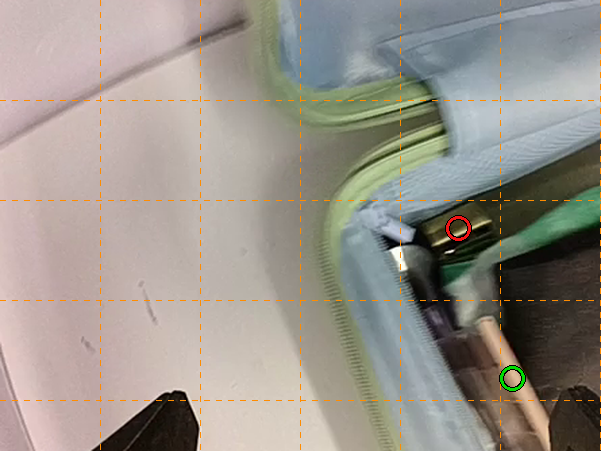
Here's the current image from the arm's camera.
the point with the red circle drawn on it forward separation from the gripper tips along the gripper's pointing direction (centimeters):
18.5
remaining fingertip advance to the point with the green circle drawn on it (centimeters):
7.6
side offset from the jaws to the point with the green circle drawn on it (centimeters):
6.6 to the right
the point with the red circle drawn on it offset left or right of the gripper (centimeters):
5.5 to the right
